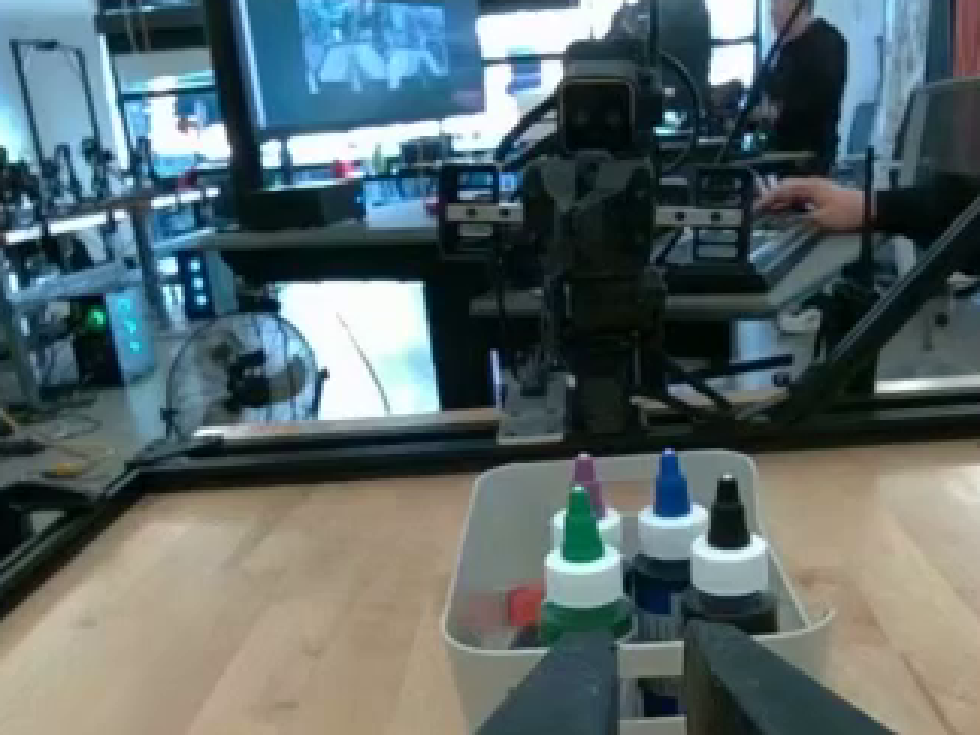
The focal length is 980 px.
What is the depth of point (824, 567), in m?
0.55
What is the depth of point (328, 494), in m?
0.72
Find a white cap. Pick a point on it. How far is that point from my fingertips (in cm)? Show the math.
Where the fingertips would meet: pixel (640, 650), depth: about 11.0 cm
White cap: pixel (585, 585), depth: about 34.3 cm
Forward = object depth - fingertip depth = 34.3 - 11.0 = 23.3 cm
Right of the fingertips: about 0.2 cm
Down from the fingertips: about 1.8 cm
Straight-line distance = sqrt(forward^2 + right^2 + down^2) = sqrt(23.3^2 + 0.2^2 + 1.8^2) = 23.4 cm
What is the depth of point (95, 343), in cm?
428.2
